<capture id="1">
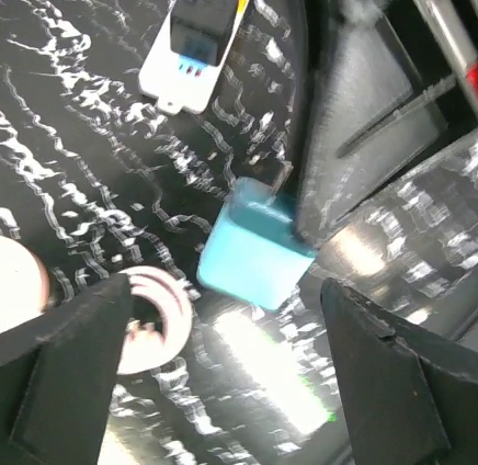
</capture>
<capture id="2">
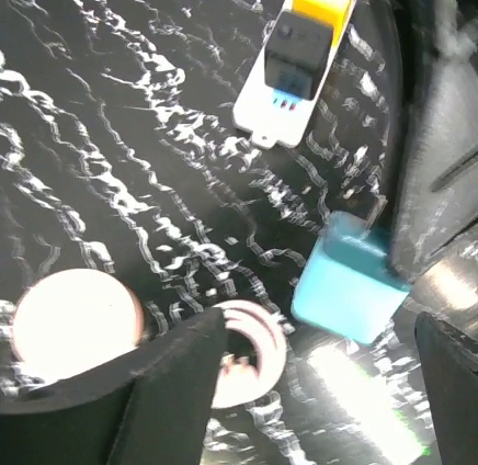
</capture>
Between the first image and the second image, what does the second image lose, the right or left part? Right.
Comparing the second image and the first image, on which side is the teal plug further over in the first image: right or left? Left.
